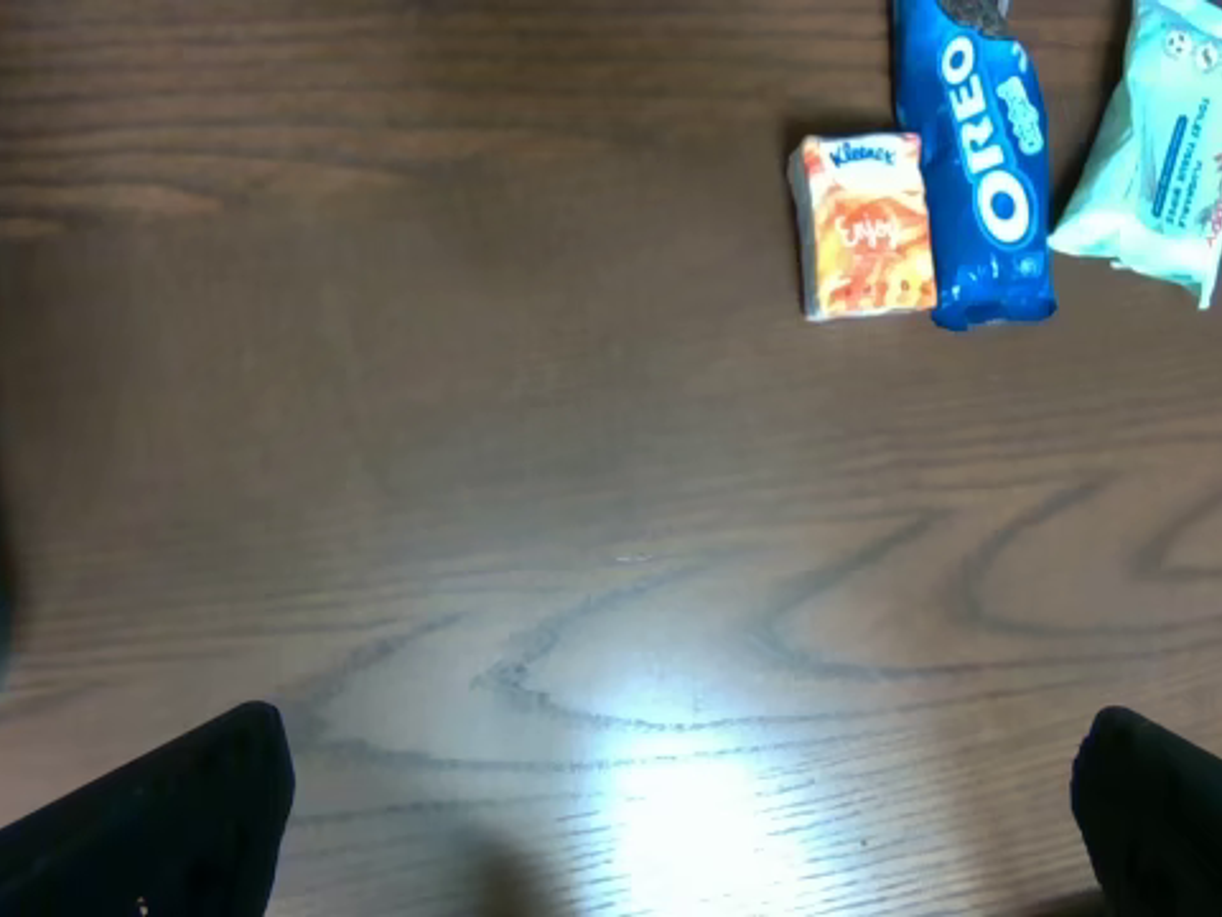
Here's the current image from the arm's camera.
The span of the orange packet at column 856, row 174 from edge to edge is 5.5 centimeters.
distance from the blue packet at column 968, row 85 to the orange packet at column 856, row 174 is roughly 5.9 centimeters
